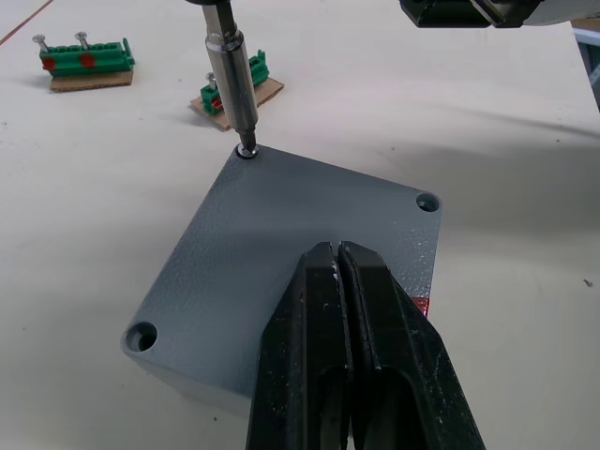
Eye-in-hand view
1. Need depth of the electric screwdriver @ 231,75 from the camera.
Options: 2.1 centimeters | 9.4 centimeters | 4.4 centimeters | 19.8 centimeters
9.4 centimeters
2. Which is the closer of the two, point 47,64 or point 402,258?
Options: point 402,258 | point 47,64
point 402,258
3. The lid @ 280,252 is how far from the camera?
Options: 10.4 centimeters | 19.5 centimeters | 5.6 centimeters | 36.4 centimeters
10.4 centimeters
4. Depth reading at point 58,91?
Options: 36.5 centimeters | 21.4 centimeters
21.4 centimeters
